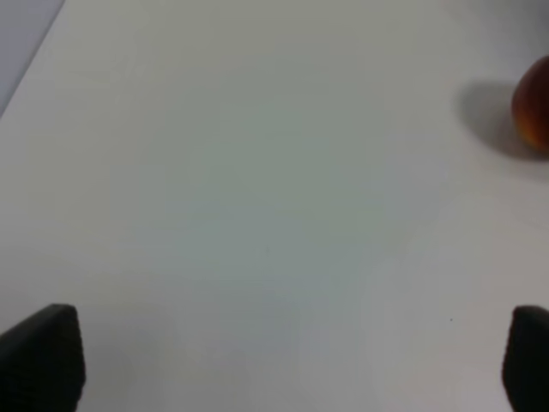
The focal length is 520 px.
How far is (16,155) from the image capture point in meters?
0.410

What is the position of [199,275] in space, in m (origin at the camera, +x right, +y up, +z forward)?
(-0.056, -0.047, 0.365)

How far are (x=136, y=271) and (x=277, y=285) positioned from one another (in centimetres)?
9.9

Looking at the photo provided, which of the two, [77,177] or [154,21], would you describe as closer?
[77,177]

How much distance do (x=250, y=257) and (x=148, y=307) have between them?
7.7 centimetres

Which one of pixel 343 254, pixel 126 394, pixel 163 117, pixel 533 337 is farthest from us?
pixel 163 117

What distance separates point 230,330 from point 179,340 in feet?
0.109

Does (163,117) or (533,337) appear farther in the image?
(163,117)

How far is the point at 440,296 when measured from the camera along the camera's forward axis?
36.2 centimetres

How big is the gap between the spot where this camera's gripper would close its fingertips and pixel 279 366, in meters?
0.223

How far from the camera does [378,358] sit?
339 millimetres

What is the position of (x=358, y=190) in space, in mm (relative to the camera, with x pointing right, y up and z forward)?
(61, 15, 404)

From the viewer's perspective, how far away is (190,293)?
0.358 m

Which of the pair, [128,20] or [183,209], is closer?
[183,209]

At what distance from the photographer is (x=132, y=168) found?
408 millimetres

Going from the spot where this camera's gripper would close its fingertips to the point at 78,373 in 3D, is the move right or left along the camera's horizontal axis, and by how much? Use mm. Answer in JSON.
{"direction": "left", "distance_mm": 50}

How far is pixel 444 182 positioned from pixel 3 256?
33.0cm

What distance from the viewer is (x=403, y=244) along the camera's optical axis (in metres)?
0.381

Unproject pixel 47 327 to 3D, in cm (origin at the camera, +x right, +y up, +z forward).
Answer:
(-4.7, -2.4, 10.6)

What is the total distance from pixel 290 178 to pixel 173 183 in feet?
0.297

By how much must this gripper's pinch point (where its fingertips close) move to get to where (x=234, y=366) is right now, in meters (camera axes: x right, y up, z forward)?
(-0.032, -0.071, 0.210)

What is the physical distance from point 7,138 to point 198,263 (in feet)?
0.629

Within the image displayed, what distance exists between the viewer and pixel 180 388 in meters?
0.327

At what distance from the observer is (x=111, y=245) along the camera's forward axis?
374 mm

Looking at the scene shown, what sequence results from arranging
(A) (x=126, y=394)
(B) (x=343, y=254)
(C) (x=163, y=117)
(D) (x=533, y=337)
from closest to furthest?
(D) (x=533, y=337), (A) (x=126, y=394), (B) (x=343, y=254), (C) (x=163, y=117)

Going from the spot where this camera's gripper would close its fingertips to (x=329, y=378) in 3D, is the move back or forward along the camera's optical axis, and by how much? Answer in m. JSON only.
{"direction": "forward", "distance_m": 0.208}

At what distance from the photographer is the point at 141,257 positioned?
37.1cm
